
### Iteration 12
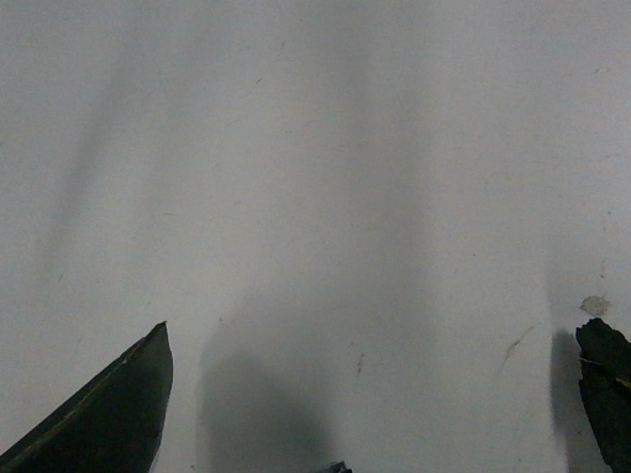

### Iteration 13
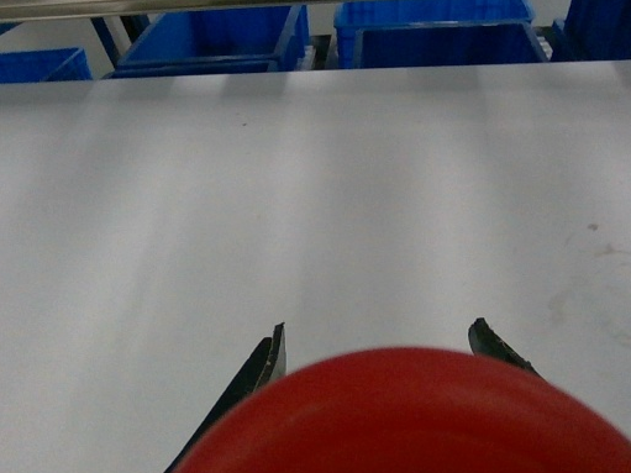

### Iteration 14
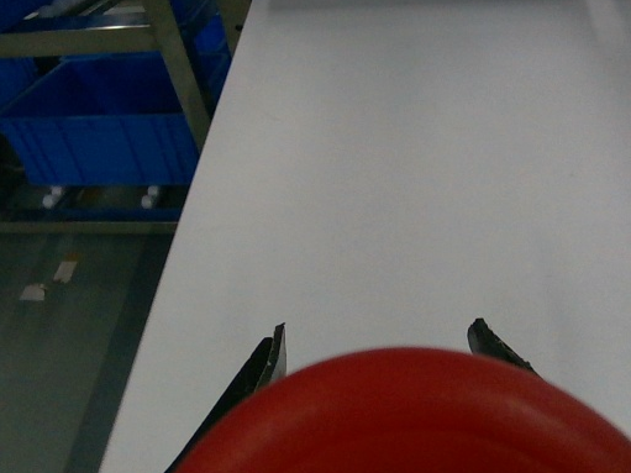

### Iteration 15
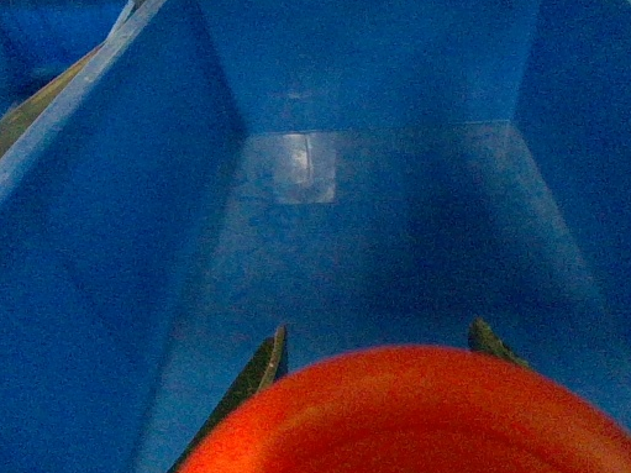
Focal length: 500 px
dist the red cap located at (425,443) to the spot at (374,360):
0.5 inches
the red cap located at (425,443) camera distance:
2.4 inches
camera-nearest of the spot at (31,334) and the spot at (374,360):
The spot at (374,360)
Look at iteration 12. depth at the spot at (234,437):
4.0 inches
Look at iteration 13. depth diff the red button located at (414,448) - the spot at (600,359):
-7.3 inches
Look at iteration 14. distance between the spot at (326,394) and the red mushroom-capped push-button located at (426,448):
0.6 inches
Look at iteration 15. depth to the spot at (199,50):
18.0 inches
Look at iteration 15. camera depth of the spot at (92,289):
10.5 inches
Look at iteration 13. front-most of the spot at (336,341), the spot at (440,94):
The spot at (336,341)
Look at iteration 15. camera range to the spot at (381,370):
2.6 inches
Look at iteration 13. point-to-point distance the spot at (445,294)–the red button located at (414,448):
8.9 inches
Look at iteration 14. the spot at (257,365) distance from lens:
3.3 inches
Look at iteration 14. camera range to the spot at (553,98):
15.6 inches
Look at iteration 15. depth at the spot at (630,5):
12.1 inches
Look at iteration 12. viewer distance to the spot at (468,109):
4.8 inches
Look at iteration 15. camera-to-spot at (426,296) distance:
14.6 inches
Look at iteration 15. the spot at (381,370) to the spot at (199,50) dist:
17.6 inches
